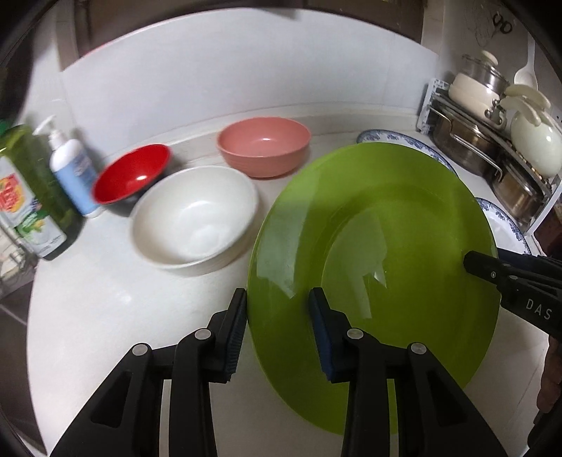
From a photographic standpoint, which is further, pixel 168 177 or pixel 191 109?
pixel 191 109

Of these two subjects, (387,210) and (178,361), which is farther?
(387,210)

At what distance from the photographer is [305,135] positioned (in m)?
0.260

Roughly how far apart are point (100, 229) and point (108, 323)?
0.480 feet

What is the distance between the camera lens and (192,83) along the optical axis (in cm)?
22.4

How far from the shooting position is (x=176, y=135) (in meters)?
0.273

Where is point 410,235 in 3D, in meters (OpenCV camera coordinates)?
(0.104, -0.002, 0.148)

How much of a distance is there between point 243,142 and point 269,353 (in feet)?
0.909

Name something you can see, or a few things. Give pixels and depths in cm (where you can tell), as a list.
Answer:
- large green plate (372,253): 14.4 cm
- white bowl (193,214): 22.3 cm
- green bottle (25,190)
- white pump bottle (72,168)
- pink bowl (263,144): 29.7 cm
- red bowl (132,174): 23.9 cm

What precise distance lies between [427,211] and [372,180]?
0.059 m

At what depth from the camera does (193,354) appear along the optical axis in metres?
0.064

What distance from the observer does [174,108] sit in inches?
9.54

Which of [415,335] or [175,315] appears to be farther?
[175,315]

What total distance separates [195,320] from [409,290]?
172mm

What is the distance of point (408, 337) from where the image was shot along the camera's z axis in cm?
12.0

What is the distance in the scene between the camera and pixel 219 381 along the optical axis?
0.065 meters

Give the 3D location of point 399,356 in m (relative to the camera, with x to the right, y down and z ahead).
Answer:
(0.048, 0.046, 0.066)

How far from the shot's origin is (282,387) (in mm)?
88
